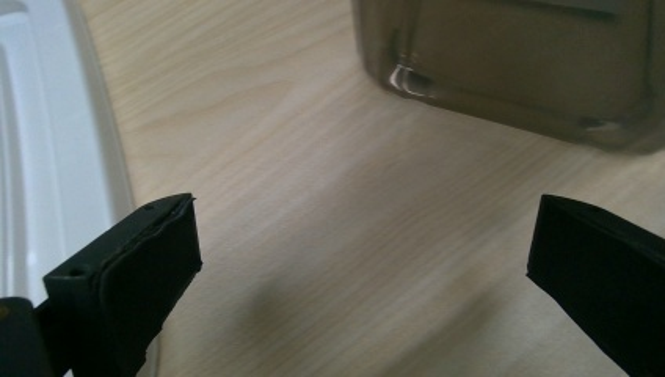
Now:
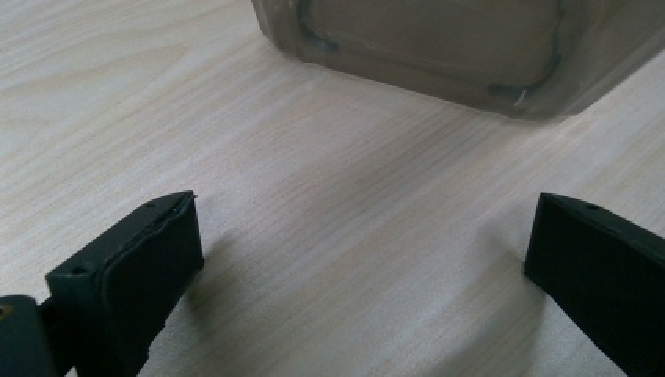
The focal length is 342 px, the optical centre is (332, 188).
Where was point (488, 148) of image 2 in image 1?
[582, 180]
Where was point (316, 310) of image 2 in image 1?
[435, 330]
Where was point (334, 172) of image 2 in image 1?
[440, 203]
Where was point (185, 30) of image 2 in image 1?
[289, 66]
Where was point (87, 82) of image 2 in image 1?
[209, 118]
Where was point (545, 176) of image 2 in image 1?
[641, 208]
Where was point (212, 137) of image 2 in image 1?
[326, 169]
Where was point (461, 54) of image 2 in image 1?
[552, 87]
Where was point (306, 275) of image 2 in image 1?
[424, 298]
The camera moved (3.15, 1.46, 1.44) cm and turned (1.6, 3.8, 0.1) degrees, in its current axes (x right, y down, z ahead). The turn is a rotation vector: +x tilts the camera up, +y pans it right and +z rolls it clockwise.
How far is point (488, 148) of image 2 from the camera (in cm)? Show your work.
In image 1: (582, 180)
Lens distortion: small
With the camera's turn undone = (582, 180) rotated by (-1.6, -3.8, -0.1) degrees = (549, 189)
Parallax in x = 549 - 488 = 61 px
Pixels from centre = 549 - 332 = 217 px
Depth = (focal length * move right - pixels from centre * move ahead) / parallax = (342 * 3.15 - 217 * 1.44) / 61 = (1077.3 - 312.48) / 61 = 764.82 / 61 = 12.5 cm
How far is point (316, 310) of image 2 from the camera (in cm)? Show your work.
In image 1: (435, 330)
Lens distortion: small
With the camera's turn undone = (435, 330) rotated by (-1.6, -3.8, -0.1) degrees = (412, 339)
Parallax in x = 412 - 316 = 96 px
Pixels from centre = 412 - 332 = 80 px
Depth = (focal length * move right - pixels from centre * move ahead) / parallax = (342 * 3.15 - 80 * 1.44) / 96 = (1077.3 - 115.2) / 96 = 962.1 / 96 = 10.0 cm
